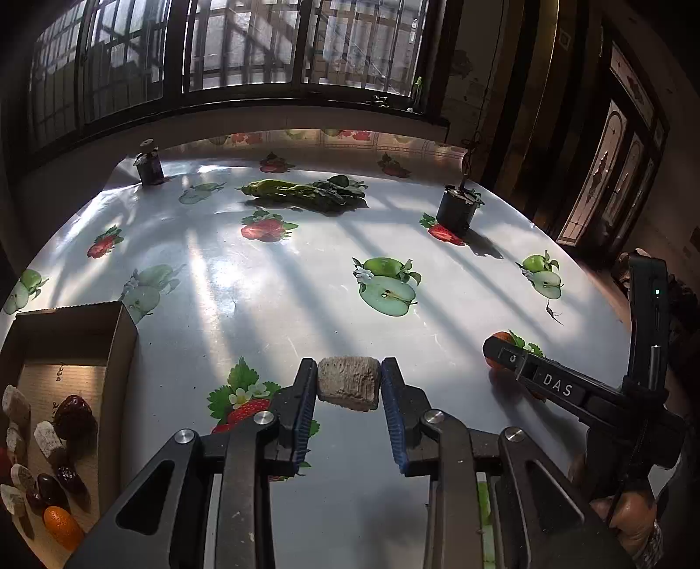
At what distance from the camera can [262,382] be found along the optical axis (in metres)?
0.186

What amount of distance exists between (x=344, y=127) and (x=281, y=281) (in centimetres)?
109.6

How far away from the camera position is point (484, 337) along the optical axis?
0.247 metres

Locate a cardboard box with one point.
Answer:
(118, 350)

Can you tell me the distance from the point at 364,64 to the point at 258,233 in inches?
48.22

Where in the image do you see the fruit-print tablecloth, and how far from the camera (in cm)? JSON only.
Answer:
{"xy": [271, 298], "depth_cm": 24.7}

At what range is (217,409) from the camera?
0.163 m

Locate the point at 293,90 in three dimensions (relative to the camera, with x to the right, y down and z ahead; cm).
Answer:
(-26.0, -95.9, 97.8)

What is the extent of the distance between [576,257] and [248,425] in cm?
328.3

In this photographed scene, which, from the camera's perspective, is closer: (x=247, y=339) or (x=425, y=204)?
(x=247, y=339)

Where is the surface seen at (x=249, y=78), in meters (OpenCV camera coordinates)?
(-0.475, -1.032, 0.907)

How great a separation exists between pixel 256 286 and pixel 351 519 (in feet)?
0.714

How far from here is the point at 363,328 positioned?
0.776 ft

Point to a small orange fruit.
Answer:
[61, 525]

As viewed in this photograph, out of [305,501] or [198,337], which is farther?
[198,337]

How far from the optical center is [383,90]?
1.064 m

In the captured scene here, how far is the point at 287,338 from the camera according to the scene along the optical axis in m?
0.217

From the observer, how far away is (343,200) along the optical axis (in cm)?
39.0

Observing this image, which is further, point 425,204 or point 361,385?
point 425,204

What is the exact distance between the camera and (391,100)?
107.8cm
